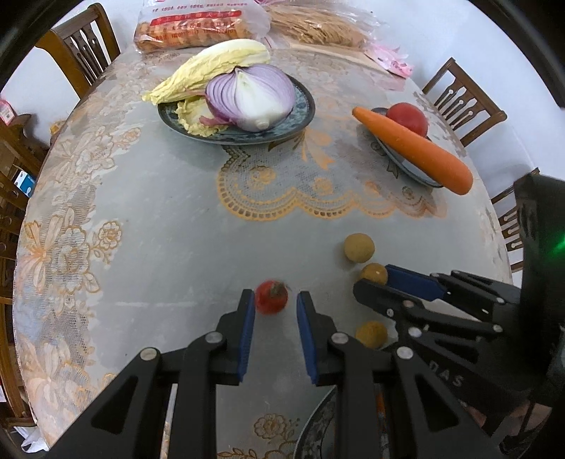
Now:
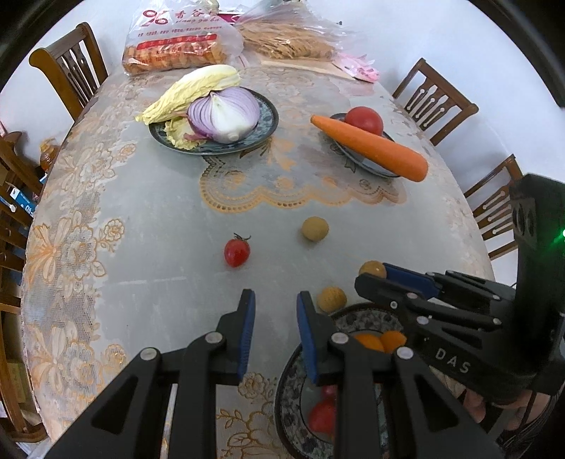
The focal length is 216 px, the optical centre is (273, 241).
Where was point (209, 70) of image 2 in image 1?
[233, 43]
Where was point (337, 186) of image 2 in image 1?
[380, 194]
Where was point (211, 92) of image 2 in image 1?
[236, 68]
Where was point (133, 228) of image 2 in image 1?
[132, 234]
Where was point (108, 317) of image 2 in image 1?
[103, 342]
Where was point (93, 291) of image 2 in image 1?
[86, 309]
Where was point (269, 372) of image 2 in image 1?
[292, 413]
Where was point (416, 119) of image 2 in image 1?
[445, 120]
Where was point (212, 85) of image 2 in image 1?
[237, 61]
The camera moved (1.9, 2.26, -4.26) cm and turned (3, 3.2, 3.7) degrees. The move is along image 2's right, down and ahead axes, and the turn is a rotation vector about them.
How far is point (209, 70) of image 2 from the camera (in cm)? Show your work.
Same point in image 1: (233, 43)
Lens distortion: too large to triangulate
Depth ~ 20.8 cm
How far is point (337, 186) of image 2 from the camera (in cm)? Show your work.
Same point in image 1: (380, 194)
Lens distortion: too large to triangulate
Depth ~ 25.9 cm
